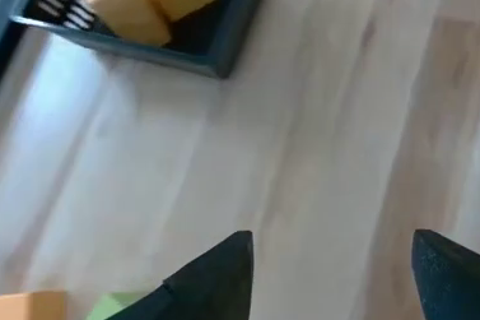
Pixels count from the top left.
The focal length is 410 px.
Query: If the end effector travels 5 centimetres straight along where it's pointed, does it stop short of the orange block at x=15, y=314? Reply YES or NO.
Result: YES
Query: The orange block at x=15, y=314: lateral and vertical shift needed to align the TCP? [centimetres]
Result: Left 18.7 centimetres / down 10.9 centimetres
